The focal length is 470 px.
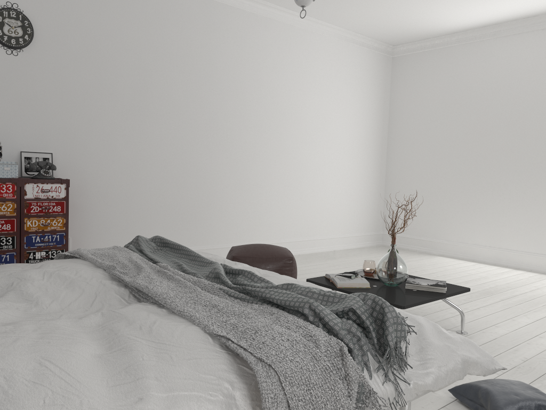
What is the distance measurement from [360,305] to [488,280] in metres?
3.98

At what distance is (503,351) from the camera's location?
297 centimetres

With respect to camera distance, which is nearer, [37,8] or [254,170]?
[37,8]

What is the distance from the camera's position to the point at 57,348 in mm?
1261

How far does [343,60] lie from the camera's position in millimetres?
6524

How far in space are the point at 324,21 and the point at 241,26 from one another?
1.30m

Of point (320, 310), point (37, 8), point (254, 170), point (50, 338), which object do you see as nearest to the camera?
point (50, 338)

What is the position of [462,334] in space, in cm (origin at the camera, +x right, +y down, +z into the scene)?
(130, 89, 326)

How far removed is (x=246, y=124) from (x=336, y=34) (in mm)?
1965

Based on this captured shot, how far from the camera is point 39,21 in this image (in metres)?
4.02

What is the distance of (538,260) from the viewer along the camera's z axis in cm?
569

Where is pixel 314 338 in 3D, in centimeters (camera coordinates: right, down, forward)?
(12, 40, 142)

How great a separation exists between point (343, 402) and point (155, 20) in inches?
171

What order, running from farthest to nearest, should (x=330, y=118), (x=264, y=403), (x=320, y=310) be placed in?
(x=330, y=118)
(x=320, y=310)
(x=264, y=403)

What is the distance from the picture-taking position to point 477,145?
624 centimetres

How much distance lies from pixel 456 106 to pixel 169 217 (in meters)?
4.16

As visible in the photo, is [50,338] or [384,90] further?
[384,90]

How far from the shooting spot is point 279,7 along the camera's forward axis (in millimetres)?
5604

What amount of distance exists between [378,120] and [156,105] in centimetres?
364

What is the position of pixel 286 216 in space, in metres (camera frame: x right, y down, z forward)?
(0.17, 0.15, 6.05)

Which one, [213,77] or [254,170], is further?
[254,170]

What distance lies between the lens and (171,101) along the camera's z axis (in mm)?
4885

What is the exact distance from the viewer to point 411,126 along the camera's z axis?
6985 millimetres
